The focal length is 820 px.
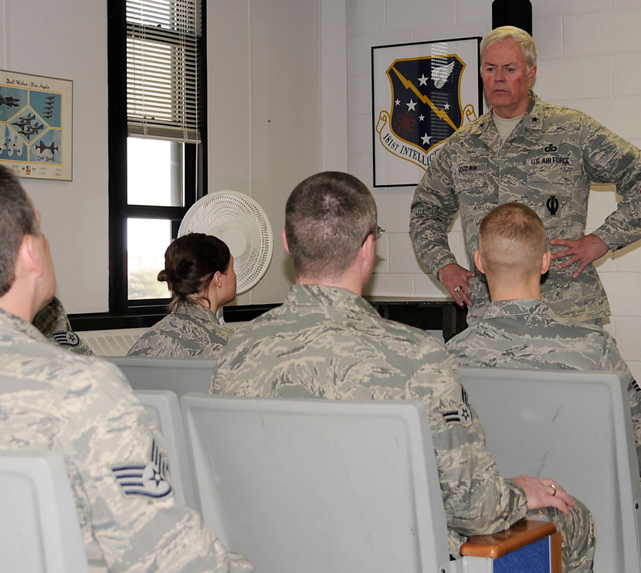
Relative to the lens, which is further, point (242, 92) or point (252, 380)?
point (242, 92)

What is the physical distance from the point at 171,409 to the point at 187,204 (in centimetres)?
344

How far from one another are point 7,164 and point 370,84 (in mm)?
2442

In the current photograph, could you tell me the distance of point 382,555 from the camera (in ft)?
4.41

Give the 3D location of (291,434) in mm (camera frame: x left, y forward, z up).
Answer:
(47, 1323, -239)

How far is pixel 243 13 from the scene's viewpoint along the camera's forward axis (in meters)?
4.93

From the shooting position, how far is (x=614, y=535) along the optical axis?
1.75m

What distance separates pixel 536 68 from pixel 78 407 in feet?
9.94

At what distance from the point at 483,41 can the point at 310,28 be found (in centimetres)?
206

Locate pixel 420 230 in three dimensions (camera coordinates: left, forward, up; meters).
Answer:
(-0.48, 3.95, 0.27)

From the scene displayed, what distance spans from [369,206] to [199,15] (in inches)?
133

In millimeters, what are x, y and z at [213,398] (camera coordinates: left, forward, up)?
(177, 1364, -186)

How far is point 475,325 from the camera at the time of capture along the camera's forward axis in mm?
2113

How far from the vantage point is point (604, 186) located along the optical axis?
4.62 meters

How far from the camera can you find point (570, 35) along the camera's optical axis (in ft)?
15.4

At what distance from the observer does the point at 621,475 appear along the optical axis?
1.69 meters

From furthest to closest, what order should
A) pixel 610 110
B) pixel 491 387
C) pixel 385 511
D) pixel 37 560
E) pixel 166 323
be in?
1. pixel 610 110
2. pixel 166 323
3. pixel 491 387
4. pixel 385 511
5. pixel 37 560

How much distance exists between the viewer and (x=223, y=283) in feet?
10.1

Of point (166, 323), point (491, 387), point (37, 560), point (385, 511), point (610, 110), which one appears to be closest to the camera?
point (37, 560)

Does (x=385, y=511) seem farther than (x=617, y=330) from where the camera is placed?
No

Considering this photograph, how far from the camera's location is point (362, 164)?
5.31 meters

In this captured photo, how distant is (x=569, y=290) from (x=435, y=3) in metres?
2.46
